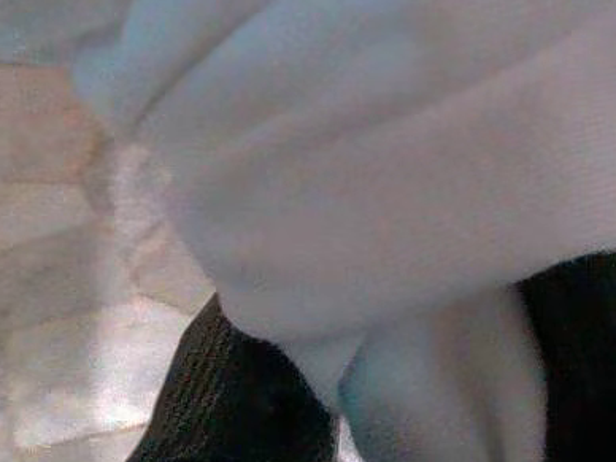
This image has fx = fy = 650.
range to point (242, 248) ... 6.2 cm
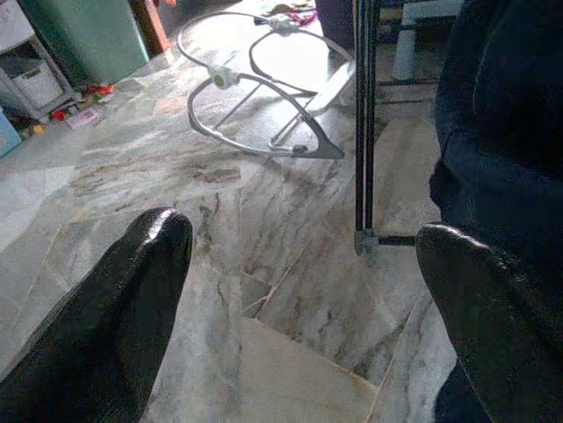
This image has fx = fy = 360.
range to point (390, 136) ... 111.1 cm
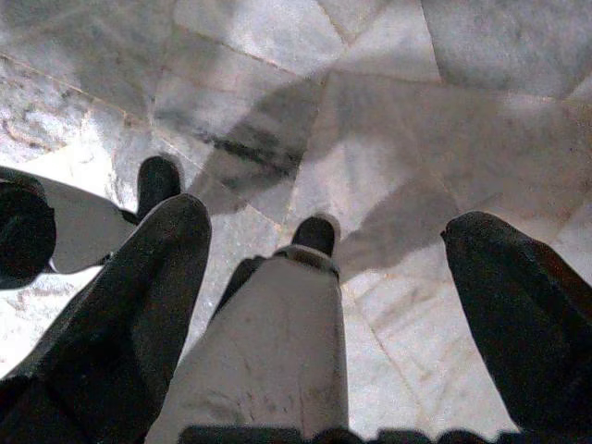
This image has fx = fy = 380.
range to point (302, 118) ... 59.8 cm
